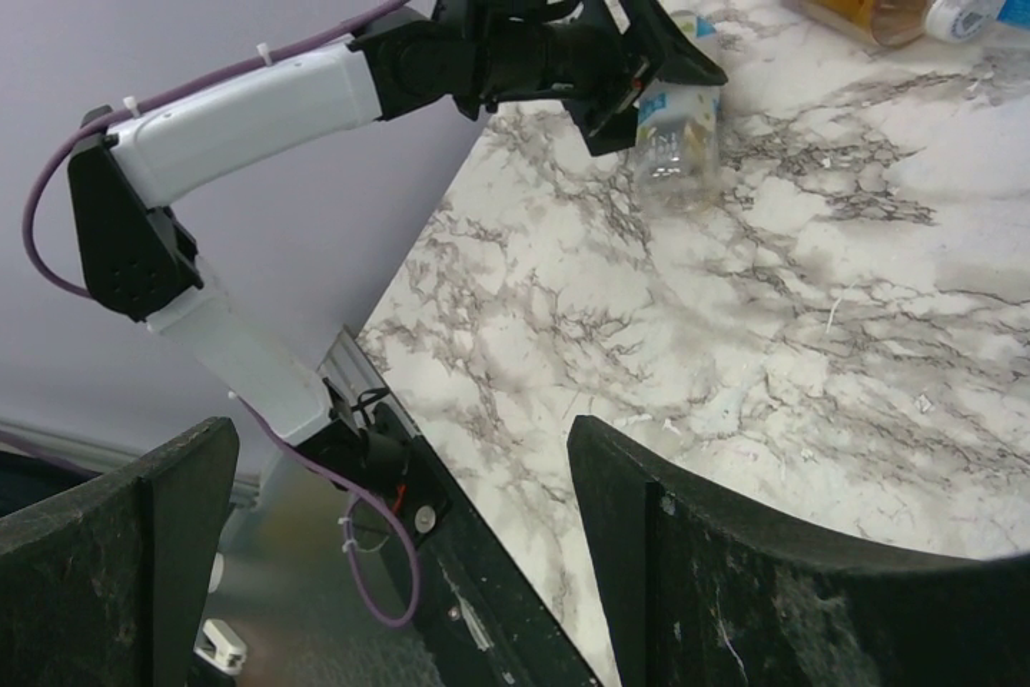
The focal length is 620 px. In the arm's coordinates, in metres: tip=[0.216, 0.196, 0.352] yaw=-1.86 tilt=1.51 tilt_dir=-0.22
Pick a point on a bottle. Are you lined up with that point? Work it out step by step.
Bottle: pixel (674, 156)
Spot straight below the gripper: (875, 609)
Offset right in the image ≈ -0.003 m
Offset up in the image ≈ 0.338 m
Image right, in the arm's axes = (cos(yaw), sin(yaw)) = (cos(-1.86), sin(-1.86)) = (-0.285, -0.958)
Image up, in the arm's axes = (-sin(yaw), cos(yaw)) = (0.958, -0.285)
Move = offset right × image right + offset up × image up = -0.003 × (-0.285, -0.958) + 0.338 × (0.958, -0.285) = (0.325, -0.093) m
New position = tip + move = (0.216, 0.196) + (0.325, -0.093) = (0.541, 0.103) m
Length of the move = √(0.325² + (-0.093)²) = 0.338 m
Lined up (within 0.02 m)? 0.338 ≥ 0.02, so no
